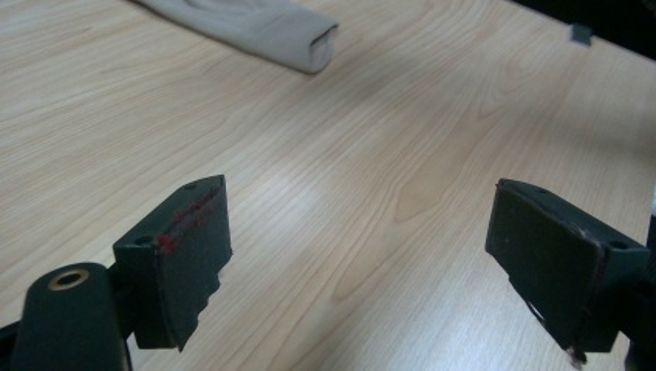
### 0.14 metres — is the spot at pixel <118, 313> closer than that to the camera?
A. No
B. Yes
B.

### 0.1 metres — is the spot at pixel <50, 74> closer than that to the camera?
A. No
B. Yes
A.

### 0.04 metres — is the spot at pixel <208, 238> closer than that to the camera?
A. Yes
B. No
B.

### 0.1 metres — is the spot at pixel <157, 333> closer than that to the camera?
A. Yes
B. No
A.

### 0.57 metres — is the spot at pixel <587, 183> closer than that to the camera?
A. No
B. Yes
B.

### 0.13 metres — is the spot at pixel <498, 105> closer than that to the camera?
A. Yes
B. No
B.

